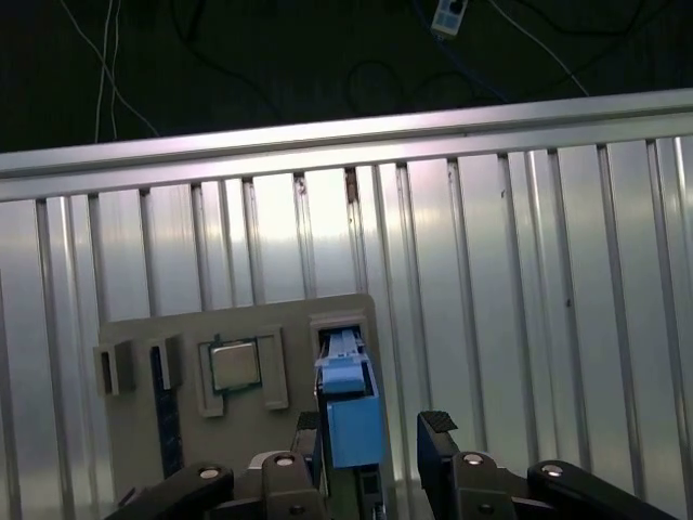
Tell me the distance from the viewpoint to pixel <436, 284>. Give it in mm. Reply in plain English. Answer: The estimated depth of pixel <436, 284> from the camera is 333 millimeters.
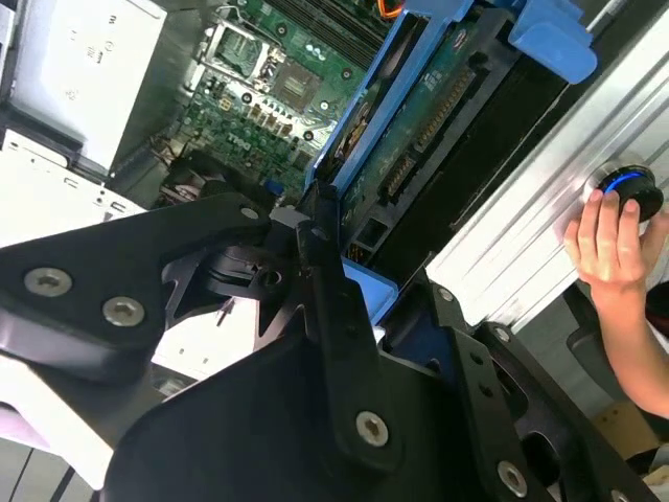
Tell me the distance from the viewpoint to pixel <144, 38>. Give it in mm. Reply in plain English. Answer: The estimated depth of pixel <144, 38> from the camera is 274 millimeters.
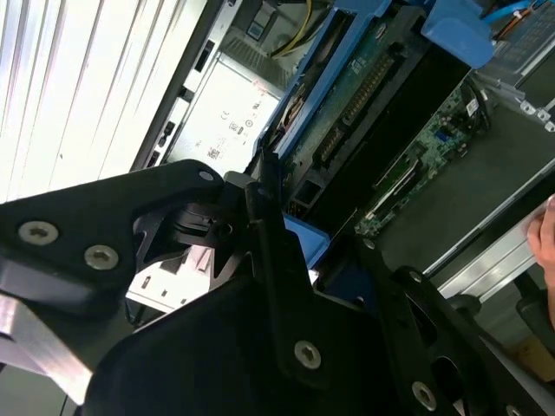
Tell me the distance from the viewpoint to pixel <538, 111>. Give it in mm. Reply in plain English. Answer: The estimated depth of pixel <538, 111> from the camera is 306 millimeters.
